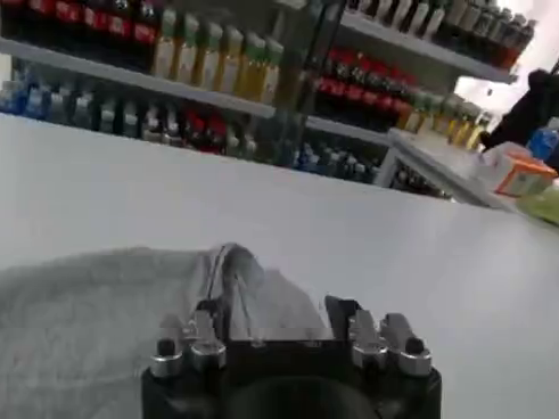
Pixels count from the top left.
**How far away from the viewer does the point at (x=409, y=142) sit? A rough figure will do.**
Approx. 1.24 m

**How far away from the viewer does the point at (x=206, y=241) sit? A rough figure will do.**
Approx. 0.37 m

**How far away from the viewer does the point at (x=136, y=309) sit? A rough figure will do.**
Approx. 0.25 m

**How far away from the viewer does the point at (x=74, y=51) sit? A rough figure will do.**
Approx. 1.07 m

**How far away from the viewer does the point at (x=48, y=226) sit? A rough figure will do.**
Approx. 0.31 m

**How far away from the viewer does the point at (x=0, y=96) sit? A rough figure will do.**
Approx. 1.09 m

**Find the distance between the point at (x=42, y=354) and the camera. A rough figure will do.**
Approx. 0.20 m

